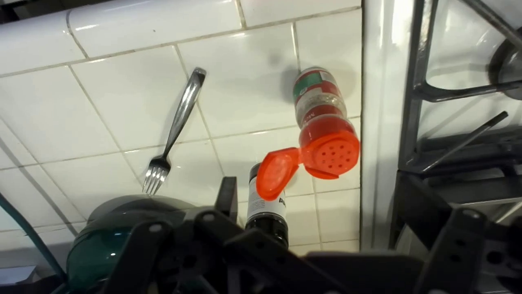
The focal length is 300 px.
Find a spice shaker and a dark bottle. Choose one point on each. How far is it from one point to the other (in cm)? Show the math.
Spice shaker: pixel (327, 152), depth ≈ 20.7 cm
Dark bottle: pixel (267, 211), depth ≈ 30.5 cm
Gap across the image ≈ 7.3 cm
Depth gap = 30.5 - 20.7 = 9.8 cm
Straight-line distance = sqrt(gap across the image^2 + depth gap^2) = sqrt(7.3^2 + 9.8^2) = 12.2 cm
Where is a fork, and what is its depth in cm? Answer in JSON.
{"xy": [158, 170], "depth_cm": 36.7}
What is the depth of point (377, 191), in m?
0.40
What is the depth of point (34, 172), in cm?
38.6
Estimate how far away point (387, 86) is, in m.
0.30
